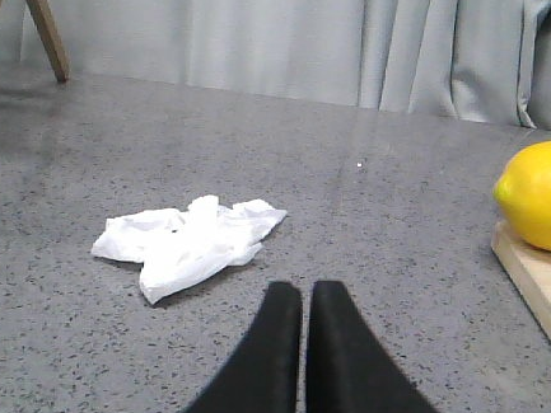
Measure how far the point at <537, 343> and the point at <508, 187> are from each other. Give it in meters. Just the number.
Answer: 0.087
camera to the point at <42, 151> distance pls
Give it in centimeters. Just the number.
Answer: 47.0
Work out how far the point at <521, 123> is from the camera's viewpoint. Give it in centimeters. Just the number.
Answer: 70.9
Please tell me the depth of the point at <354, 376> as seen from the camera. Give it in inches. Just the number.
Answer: 3.2
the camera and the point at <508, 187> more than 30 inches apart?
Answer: No
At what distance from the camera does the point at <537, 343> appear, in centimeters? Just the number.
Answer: 31.0
